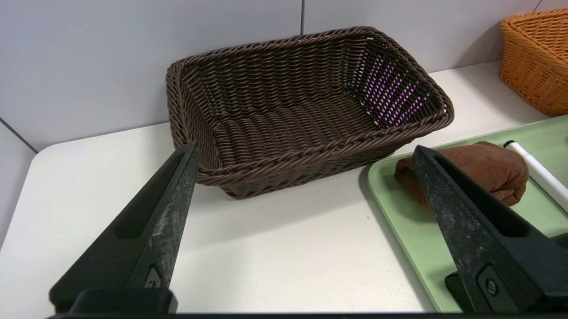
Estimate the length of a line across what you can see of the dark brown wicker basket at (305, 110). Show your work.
True span ≈ 29.4 cm
Edge pixels: (173, 138), (427, 74)
Apparent span = √((427 − 173)² + (138 − 74)²) = 262 px
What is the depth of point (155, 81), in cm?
38.0
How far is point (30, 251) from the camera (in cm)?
31.5
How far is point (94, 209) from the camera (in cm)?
34.6
